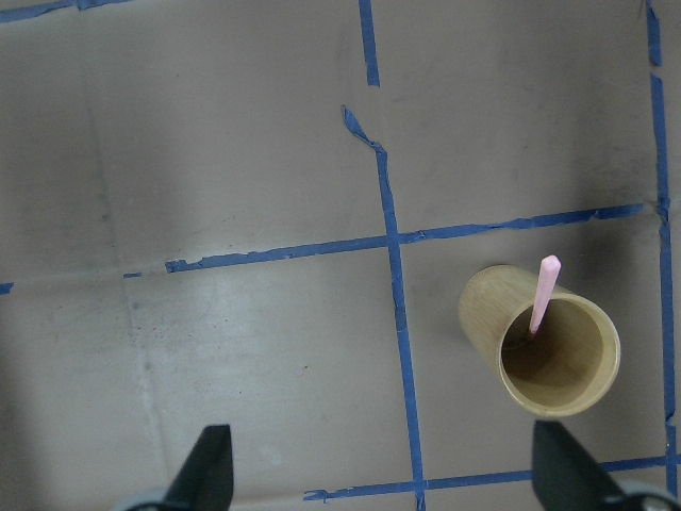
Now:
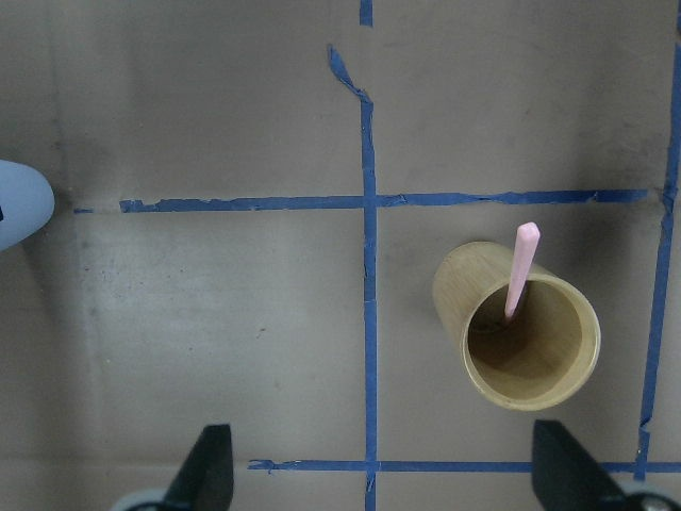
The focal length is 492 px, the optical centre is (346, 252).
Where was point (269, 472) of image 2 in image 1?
[324, 501]
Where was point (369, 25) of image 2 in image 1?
[377, 85]
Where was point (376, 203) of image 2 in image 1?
[398, 241]
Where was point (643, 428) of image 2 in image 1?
[668, 422]
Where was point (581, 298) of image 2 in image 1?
[598, 310]
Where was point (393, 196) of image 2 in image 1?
[413, 233]
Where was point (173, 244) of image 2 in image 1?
[217, 297]
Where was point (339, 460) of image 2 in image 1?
[388, 483]
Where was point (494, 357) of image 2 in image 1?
[523, 370]
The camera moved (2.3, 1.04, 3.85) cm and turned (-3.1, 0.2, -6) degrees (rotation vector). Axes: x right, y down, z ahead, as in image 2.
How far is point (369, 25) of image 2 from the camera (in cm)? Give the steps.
In image 1: (377, 85)
Lens distortion: small
Corrected for the turn = (377, 85) rotated by (3.1, -0.2, 6) degrees = (395, 59)
Disparity in y = 59 - 25 = 34 px
Pixels from centre = 59 - 252 = -193 px
Depth = (focal length * move down - pixels from centre * move ahead) / disparity = (492 * 1.04 - (-193) * 3.85) / 34 = (511.68 - (-743.05)) / 34 = 1254.73 / 34 = 36.9 cm
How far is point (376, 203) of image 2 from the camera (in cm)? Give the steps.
In image 1: (398, 241)
Lens distortion: small
Corrected for the turn = (398, 241) rotated by (3.1, -0.2, 6) degrees = (399, 220)
Disparity in x = 399 - 376 = 23 px
Pixels from centre = 399 - 346 = 53 px
Depth = (focal length * move right - pixels from centre * move ahead) / disparity = (492 * 2.3 - 53 * 3.85) / 23 = (1131.6 - 204.05) / 23 = 927.55 / 23 = 40.3 cm
